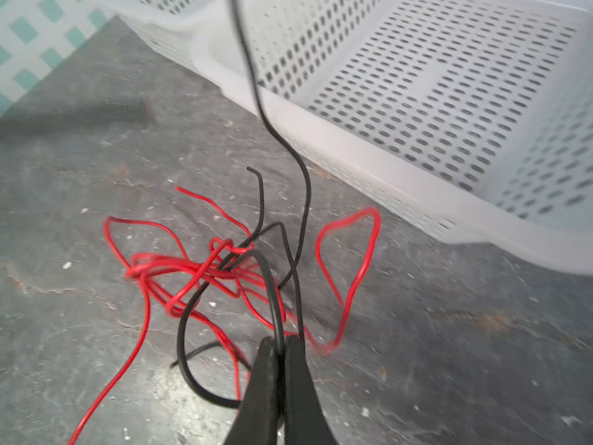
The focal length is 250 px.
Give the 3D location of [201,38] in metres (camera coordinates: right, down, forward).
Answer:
(-0.072, -0.129, 0.179)

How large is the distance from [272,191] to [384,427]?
0.618 ft

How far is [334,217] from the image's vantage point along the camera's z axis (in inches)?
8.88

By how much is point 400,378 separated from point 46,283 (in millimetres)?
338

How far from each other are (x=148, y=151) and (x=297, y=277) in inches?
9.22

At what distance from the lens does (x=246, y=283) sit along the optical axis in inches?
8.42

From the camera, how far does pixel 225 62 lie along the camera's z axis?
0.19m

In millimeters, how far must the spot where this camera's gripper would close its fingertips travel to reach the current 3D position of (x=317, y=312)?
105

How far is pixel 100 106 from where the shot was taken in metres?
0.34

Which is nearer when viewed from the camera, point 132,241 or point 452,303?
point 452,303

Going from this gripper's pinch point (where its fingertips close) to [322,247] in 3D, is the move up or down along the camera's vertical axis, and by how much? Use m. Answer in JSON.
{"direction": "up", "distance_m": 0.029}

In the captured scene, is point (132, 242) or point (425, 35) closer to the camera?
point (132, 242)

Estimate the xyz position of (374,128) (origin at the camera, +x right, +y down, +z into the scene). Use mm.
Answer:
(77, -88, 252)

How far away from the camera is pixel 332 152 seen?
0.415 ft

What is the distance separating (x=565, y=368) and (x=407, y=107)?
220 mm

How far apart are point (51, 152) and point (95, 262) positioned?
19.8 cm

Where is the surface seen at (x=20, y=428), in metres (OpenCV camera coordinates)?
(-0.227, 0.158, 0.195)

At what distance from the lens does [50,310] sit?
0.23 meters

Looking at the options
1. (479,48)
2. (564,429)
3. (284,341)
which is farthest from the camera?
(479,48)

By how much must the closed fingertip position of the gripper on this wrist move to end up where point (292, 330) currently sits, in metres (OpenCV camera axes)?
(0.002, 0.029, 0.099)

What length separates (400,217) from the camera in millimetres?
216

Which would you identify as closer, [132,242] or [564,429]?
[564,429]

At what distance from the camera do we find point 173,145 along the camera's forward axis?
0.29 m

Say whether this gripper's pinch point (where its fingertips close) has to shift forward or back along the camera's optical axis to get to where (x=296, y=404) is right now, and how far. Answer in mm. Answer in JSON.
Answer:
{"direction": "back", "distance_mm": 32}

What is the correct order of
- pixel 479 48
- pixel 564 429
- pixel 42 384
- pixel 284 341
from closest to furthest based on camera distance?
1. pixel 284 341
2. pixel 564 429
3. pixel 42 384
4. pixel 479 48

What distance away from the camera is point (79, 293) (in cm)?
23.3
